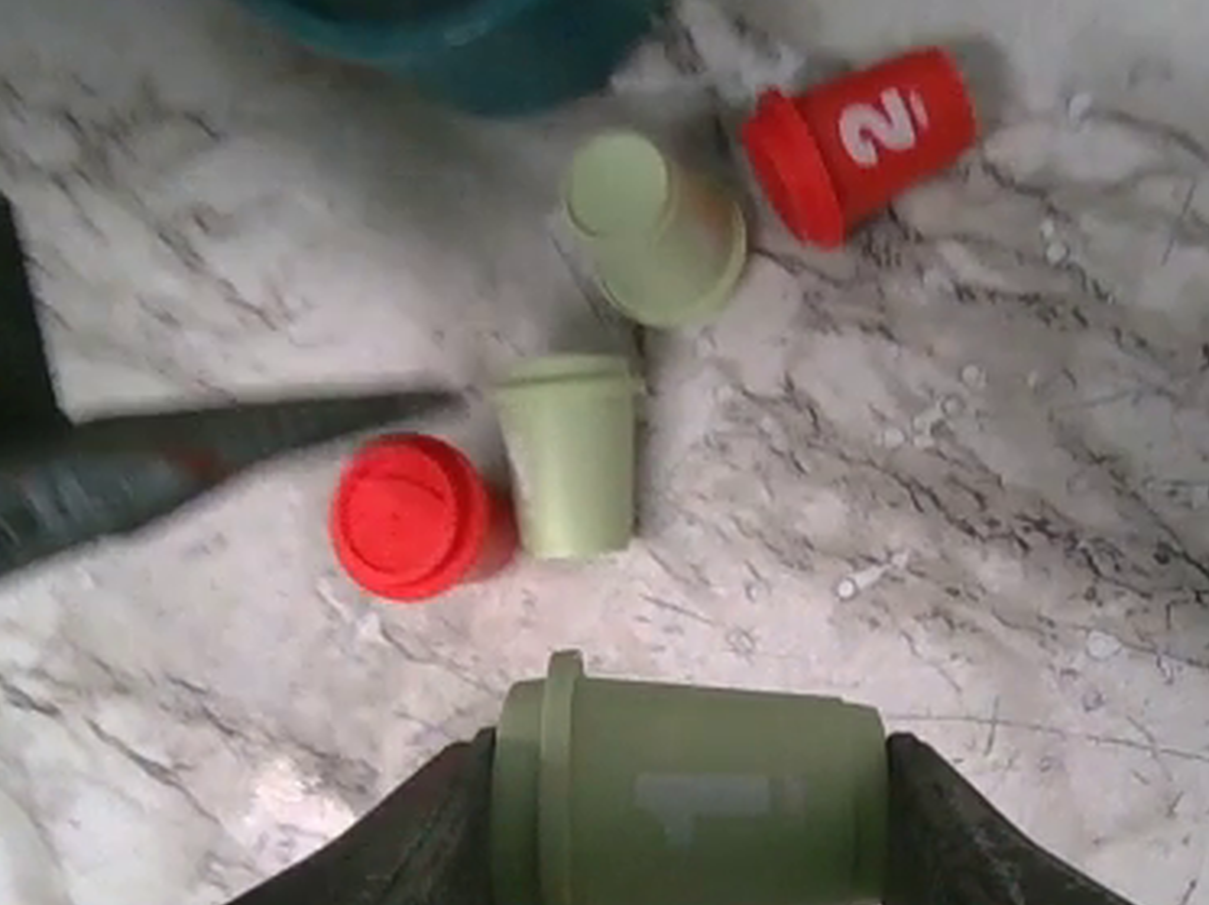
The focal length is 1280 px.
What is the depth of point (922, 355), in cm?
28.8
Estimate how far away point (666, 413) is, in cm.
30.2
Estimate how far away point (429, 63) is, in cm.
25.9
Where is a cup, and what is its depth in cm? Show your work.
Location: (837, 147)
Edges: (845, 77), (881, 205)
Size in pixels = √((881 - 845)² + (205 - 77)²) = 133 px
Physical size ≈ 2.7 cm
Depth = focal length · physical size / size in pixels = 1280 · 2.7 / 133 = 26.0 cm
